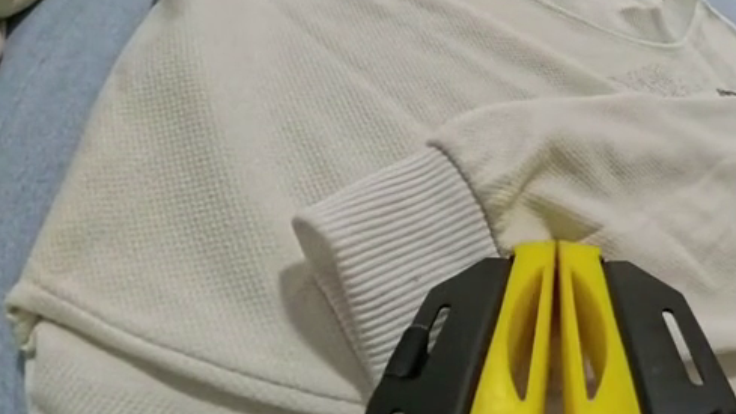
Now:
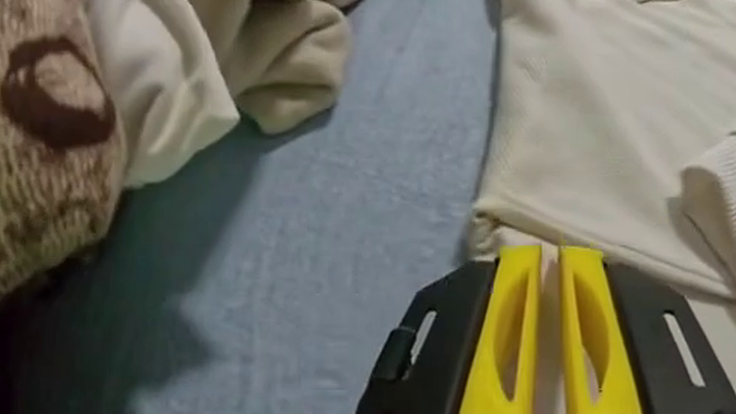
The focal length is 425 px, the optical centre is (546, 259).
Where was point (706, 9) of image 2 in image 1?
out of view
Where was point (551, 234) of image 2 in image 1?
[93, 333]
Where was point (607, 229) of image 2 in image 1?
[167, 323]
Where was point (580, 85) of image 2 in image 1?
[184, 90]
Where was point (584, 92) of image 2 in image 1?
[187, 101]
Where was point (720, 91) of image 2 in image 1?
[449, 77]
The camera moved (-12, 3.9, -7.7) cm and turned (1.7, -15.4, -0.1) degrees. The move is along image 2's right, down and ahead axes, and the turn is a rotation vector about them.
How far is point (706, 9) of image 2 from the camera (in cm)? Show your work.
Same point in image 1: out of view, so can't triangulate
Estimated depth ≈ 32.9 cm
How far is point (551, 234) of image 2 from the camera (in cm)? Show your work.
Same point in image 1: (93, 333)
Lens distortion: too large to triangulate
Estimated depth ≈ 20.0 cm
